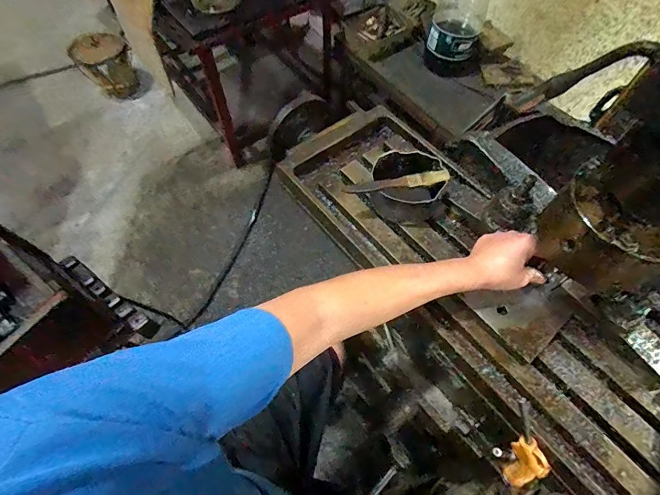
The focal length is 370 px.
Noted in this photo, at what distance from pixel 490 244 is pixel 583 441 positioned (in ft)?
0.824

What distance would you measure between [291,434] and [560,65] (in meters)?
1.670

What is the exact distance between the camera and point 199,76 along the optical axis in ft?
7.331

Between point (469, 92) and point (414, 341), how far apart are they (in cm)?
118.0

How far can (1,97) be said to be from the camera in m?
1.817

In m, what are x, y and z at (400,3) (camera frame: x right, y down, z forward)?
(0.302, -1.046, 1.572)

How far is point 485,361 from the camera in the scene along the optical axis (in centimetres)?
47.3

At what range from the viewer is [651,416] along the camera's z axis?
1.404ft

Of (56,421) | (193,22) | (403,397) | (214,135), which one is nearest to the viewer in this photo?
(56,421)

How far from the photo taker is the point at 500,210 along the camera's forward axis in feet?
1.570

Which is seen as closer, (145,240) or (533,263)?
(533,263)

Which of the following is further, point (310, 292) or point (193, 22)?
point (193, 22)

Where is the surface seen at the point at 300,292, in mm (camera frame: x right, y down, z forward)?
(-28, 44, 352)

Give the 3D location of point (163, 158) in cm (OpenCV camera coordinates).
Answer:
(-79.5, -42.3, 177.6)

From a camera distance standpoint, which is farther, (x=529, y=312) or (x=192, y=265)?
(x=192, y=265)

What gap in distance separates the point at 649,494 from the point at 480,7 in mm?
1417

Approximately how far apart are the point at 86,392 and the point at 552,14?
5.987ft

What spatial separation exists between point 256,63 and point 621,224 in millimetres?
2276

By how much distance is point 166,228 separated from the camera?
1607mm

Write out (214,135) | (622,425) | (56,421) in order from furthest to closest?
(214,135) → (622,425) → (56,421)

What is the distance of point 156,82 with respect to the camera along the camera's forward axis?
193.0 centimetres

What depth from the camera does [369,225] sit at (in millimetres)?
559

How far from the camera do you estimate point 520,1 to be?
1455 millimetres
